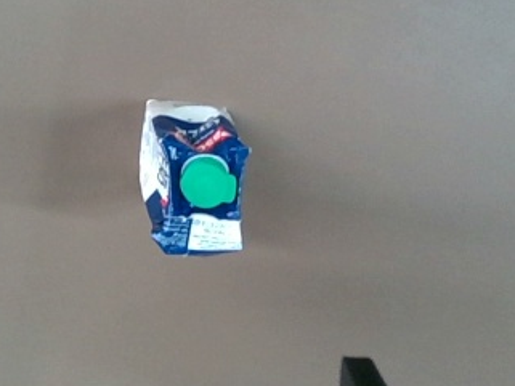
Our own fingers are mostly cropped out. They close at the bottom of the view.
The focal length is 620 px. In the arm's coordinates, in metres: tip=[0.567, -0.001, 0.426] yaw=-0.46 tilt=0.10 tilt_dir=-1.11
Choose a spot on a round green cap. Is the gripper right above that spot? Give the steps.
Round green cap: at (207, 178)
Spot straight below the gripper: (154, 162)
Error right in the image ≈ 0.033 m
Error up in the image ≈ -0.001 m
Image right, in the arm's axes = (cos(yaw), sin(yaw)) = (cos(-0.46), sin(-0.46)) = (0.896, -0.444)
Image up, in the arm's axes = (-sin(yaw), cos(yaw)) = (0.444, 0.896)
Move = error right × image right + error up × image up = 0.033 × (0.896, -0.444) + (-0.001) × (0.444, 0.896) = (0.029, -0.016) m
Goal = tip + move = (0.567, -0.001) + (0.029, -0.016) = (0.596, -0.017) m
Distance to move = √(0.029² + (-0.016)²) = 0.033 m
Lined up (within 0.02 m)? 0.033 ≥ 0.02, so no
